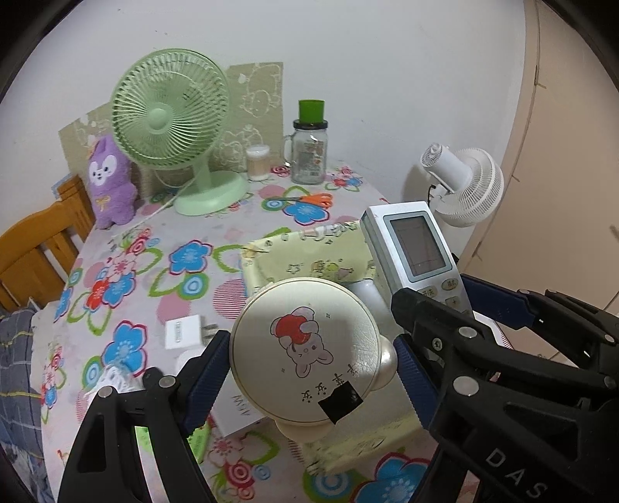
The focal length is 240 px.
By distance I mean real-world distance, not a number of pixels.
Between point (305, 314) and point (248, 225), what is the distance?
315 mm

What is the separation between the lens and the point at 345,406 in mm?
97

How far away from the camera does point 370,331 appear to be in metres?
0.110

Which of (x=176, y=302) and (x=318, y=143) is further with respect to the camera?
(x=318, y=143)

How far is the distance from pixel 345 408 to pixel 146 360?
0.821 feet

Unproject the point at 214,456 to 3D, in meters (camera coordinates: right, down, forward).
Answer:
(-0.092, 0.176, 0.160)

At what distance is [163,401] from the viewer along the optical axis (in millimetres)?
58

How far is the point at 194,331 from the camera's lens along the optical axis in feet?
0.749

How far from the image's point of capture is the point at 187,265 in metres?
0.326

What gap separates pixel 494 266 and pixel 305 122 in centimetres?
119.9

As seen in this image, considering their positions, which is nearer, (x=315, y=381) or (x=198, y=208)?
(x=315, y=381)

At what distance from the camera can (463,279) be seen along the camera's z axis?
120 mm

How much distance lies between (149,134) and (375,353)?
392mm

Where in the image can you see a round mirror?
(306, 358)

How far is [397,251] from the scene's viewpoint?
0.118 meters

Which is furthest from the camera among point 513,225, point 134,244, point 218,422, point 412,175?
point 513,225

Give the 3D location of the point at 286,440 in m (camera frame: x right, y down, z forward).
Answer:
(-0.024, 0.158, 0.179)

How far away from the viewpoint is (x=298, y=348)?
106 mm
